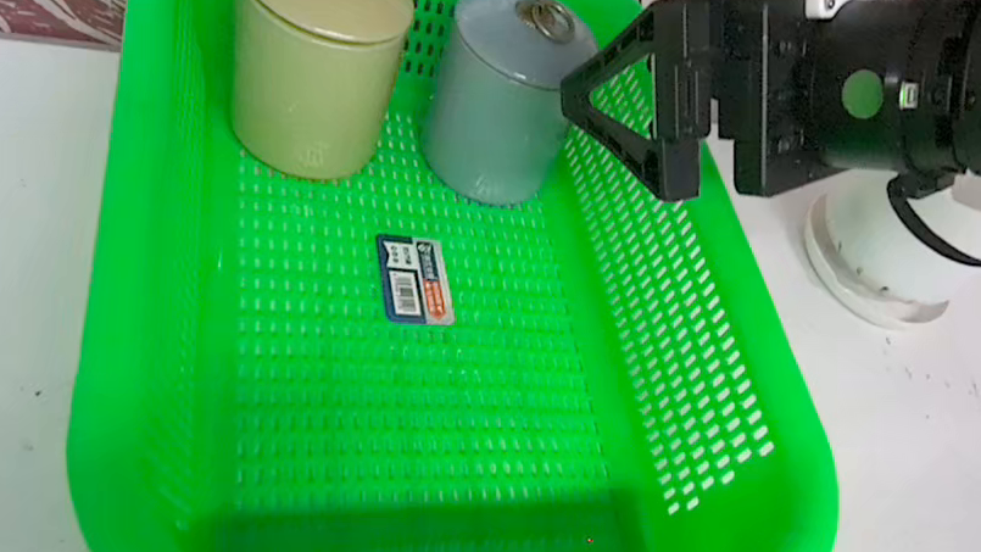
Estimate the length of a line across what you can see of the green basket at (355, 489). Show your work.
Real span ≈ 26.3 cm
Edge pixels: (97, 243), (783, 333)
Span in the image = √((783 - 97)² + (333 - 243)²) = 692 px
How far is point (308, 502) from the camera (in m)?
0.34
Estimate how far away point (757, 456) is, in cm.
34.8
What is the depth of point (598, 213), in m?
0.47
